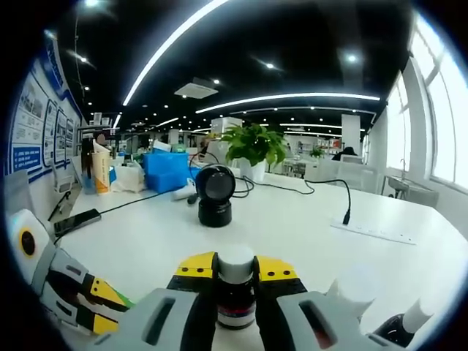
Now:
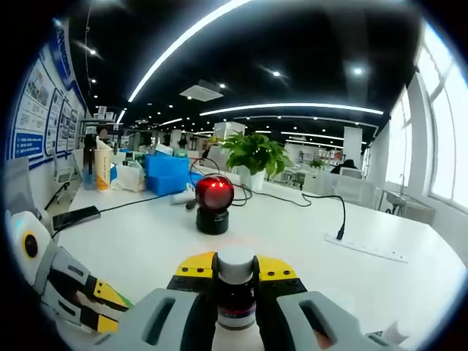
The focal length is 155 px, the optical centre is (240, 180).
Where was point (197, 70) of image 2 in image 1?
[190, 68]
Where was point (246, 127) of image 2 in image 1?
[243, 121]
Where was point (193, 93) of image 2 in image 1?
[187, 92]
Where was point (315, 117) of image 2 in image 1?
[312, 107]
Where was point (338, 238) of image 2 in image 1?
[344, 223]
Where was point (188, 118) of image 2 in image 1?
[184, 117]
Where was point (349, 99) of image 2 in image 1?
[345, 88]
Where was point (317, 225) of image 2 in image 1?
[322, 211]
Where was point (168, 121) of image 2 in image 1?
[165, 121]
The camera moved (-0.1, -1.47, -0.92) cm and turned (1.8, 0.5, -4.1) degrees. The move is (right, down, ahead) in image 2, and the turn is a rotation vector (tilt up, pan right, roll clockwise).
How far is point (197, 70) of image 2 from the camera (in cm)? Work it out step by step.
In image 1: (190, 68)
Lens distortion: too large to triangulate
Estimated depth ≈ 279.4 cm
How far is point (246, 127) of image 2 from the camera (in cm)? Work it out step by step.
In image 1: (243, 121)
Lens distortion: small
With the camera's turn undone = (243, 121) rotated by (-1.8, -0.5, 4.1) degrees = (246, 127)
Shift in x = 246 - 246 = 0 px, too small to triangulate
Estimated depth ≈ 531.6 cm
